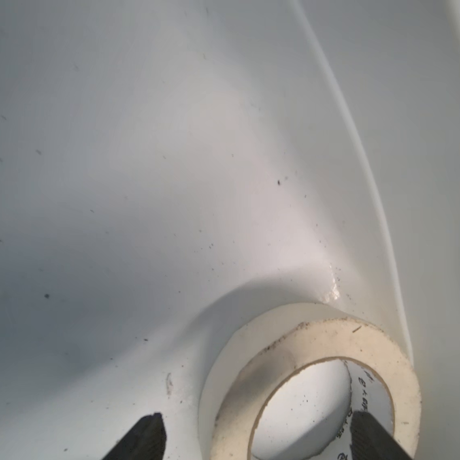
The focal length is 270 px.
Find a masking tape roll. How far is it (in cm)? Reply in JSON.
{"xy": [301, 335], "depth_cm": 11.7}
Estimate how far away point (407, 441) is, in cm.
14.6
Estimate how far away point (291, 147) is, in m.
0.14
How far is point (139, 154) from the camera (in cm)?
12.0
